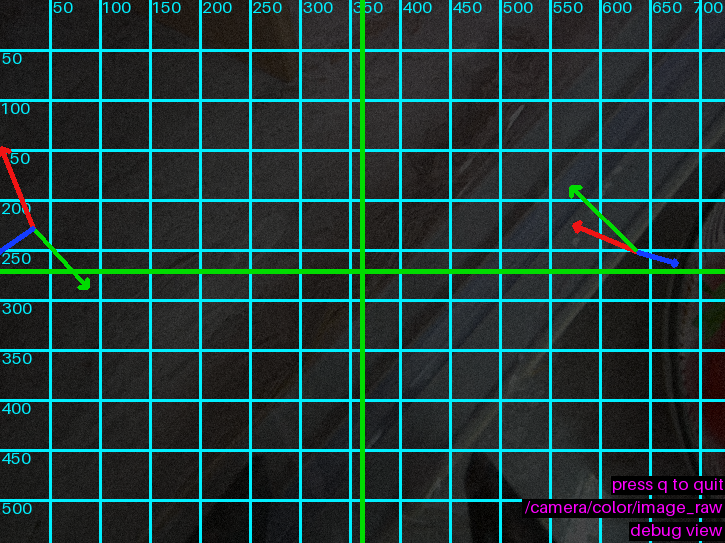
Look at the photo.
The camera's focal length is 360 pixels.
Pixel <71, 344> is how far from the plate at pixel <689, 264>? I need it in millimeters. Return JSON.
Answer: {"result_mm": 271}
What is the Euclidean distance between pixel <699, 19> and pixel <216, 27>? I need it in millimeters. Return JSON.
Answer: {"result_mm": 210}
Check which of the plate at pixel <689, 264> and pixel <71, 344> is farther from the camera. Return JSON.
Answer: {"result": "pixel <71, 344>"}
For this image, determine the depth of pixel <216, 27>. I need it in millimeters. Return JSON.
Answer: {"result_mm": 185}
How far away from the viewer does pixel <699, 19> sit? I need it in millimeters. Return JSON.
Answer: {"result_mm": 127}
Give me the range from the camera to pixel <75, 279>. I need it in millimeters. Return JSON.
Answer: {"result_mm": 182}
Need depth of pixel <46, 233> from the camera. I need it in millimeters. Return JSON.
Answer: {"result_mm": 187}
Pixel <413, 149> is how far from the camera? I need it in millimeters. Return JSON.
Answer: {"result_mm": 189}
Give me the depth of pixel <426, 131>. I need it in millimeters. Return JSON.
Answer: {"result_mm": 190}
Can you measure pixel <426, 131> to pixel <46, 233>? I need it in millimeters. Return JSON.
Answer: {"result_mm": 204}
